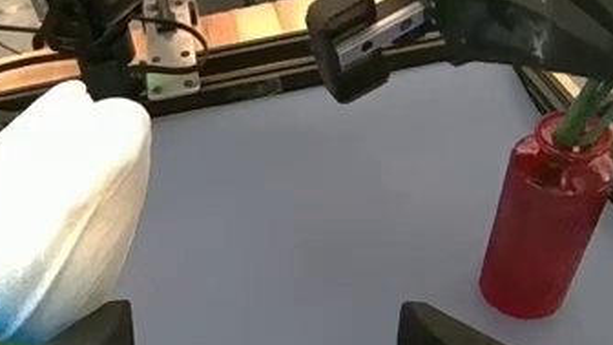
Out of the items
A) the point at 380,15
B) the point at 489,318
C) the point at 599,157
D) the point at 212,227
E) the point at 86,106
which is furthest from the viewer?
the point at 212,227

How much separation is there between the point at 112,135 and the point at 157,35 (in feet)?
1.75

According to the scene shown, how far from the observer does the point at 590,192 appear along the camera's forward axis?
0.32 m

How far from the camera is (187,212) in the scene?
0.47m

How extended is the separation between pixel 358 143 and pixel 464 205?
10.7cm

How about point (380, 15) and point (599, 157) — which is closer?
point (380, 15)

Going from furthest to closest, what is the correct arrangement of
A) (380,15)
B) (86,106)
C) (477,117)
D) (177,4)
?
(177,4) → (477,117) → (380,15) → (86,106)

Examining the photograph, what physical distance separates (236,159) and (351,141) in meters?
0.10

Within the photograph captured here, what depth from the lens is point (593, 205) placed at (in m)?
0.33

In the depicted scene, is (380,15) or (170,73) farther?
(170,73)

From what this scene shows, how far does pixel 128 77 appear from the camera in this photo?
21.38 inches

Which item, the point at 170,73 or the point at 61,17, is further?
the point at 170,73

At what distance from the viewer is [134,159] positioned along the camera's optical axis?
3.74 inches

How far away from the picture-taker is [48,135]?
95 millimetres

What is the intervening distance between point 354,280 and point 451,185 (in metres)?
0.12

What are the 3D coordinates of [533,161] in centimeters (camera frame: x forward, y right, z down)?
(33.2, 11.7, -0.5)

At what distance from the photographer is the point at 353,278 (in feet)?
1.38

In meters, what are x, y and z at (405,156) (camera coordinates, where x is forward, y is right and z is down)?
(0.510, 0.080, -0.012)

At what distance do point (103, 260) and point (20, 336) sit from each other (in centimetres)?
1.8

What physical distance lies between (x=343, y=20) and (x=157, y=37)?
0.37 metres

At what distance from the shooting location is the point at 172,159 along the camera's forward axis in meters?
0.52

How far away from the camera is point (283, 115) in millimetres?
559

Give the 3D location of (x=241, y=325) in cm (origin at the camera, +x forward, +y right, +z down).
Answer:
(39.2, -4.4, 10.4)
